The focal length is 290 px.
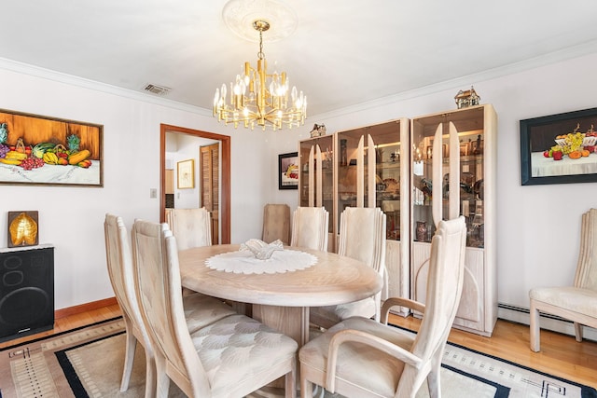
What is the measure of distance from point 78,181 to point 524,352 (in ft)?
13.6

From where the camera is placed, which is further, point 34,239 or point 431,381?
point 34,239

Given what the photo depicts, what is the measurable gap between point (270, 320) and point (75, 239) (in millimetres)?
2400

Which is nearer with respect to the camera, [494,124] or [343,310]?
[343,310]

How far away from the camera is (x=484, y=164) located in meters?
2.48

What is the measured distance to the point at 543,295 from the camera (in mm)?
2129

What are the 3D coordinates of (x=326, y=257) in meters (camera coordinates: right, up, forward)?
(0.20, -0.42, 2.09)

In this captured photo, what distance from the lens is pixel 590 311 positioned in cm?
190

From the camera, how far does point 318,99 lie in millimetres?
3510

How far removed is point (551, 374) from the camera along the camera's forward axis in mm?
1902

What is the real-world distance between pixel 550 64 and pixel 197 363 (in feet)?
11.0

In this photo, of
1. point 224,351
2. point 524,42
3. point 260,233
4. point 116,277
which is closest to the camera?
point 224,351

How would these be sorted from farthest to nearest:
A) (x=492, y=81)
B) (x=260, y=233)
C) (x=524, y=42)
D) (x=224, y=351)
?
(x=260, y=233), (x=492, y=81), (x=524, y=42), (x=224, y=351)

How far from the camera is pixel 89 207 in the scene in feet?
9.80

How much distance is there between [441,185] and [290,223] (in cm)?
219

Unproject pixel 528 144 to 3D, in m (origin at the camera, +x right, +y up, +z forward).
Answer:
(2.01, 0.47, 2.57)

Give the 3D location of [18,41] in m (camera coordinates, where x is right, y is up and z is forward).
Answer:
(-2.13, 1.20, 2.23)

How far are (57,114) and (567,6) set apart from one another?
4127 mm

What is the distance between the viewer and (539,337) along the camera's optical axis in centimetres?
229

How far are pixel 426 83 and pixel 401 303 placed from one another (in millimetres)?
2380

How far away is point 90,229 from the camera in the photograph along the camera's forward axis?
3000 millimetres

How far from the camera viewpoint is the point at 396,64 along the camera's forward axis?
262cm

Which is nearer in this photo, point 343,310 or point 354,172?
point 343,310
